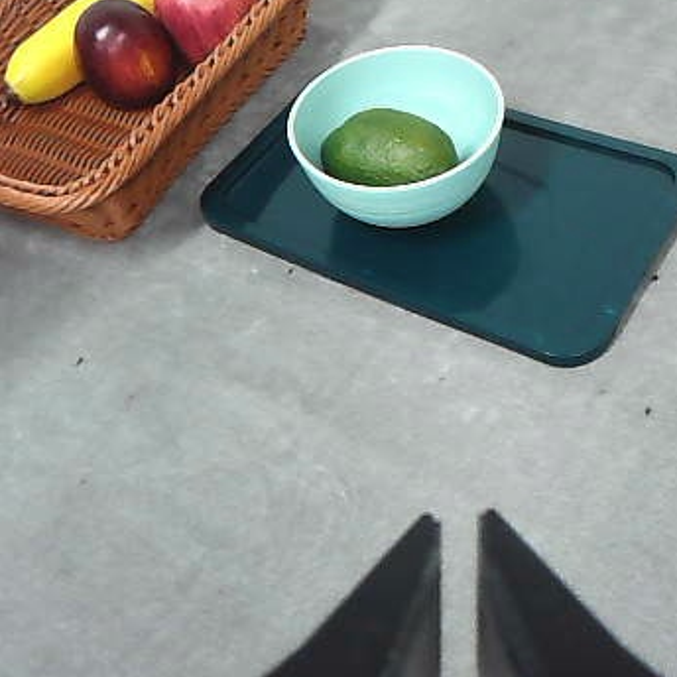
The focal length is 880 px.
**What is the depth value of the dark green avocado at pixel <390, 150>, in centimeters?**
48 cm.

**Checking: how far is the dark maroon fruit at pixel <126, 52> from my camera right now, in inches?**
22 in.

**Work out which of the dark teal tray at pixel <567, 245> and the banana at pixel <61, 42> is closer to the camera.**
The dark teal tray.

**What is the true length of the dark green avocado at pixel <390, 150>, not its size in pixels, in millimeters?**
75 mm.

